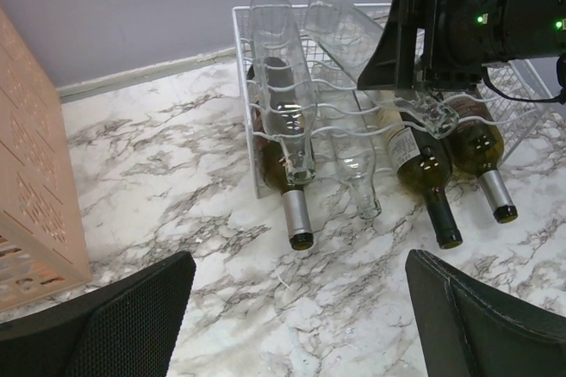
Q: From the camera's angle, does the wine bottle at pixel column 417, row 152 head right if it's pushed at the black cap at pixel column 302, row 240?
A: no
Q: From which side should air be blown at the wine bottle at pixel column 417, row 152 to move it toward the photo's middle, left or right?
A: right
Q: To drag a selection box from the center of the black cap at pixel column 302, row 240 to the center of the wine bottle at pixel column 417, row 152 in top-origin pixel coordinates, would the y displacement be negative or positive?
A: negative
